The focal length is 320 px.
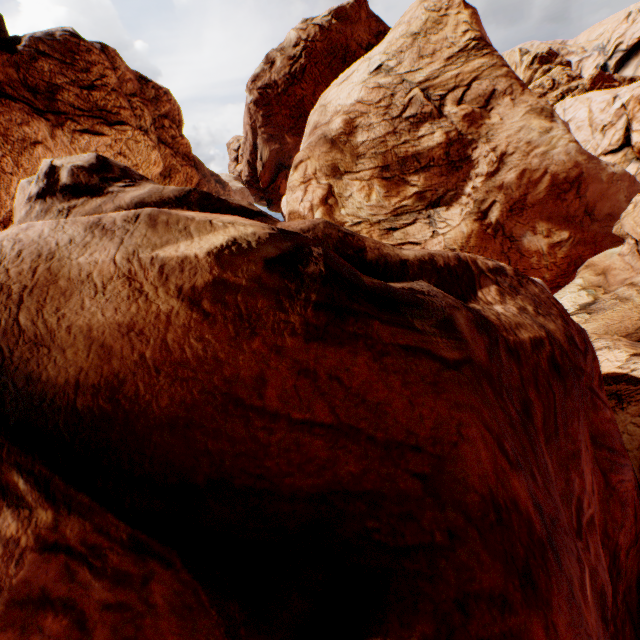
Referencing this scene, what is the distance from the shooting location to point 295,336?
299 centimetres

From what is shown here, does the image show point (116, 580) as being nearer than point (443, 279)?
Yes

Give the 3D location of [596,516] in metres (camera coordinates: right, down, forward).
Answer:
(5.89, 4.19, 6.82)

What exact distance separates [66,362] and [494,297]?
25.9ft

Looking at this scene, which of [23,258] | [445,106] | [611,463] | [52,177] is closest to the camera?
[23,258]

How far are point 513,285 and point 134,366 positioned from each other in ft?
27.6

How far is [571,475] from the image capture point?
587cm

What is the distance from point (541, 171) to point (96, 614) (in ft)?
96.9

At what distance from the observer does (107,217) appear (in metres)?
3.47

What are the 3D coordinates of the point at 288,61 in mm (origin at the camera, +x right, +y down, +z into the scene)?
(-4267, -35014, 43344)

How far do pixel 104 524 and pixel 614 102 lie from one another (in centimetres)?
7028

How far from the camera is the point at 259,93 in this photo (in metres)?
43.8

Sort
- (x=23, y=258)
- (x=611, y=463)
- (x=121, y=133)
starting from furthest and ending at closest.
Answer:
1. (x=121, y=133)
2. (x=611, y=463)
3. (x=23, y=258)

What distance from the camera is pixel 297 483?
2.92 metres

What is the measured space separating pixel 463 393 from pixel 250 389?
2506mm

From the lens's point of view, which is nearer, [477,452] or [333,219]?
[477,452]

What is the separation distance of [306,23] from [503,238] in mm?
44146

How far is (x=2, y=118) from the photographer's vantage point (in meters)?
18.9

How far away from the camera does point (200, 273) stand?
305 cm

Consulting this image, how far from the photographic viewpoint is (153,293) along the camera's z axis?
3.01 m

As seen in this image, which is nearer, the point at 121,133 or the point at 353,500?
the point at 353,500

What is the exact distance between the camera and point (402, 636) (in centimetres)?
285

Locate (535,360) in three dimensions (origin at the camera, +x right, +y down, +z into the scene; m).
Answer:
(4.12, 0.77, 6.11)
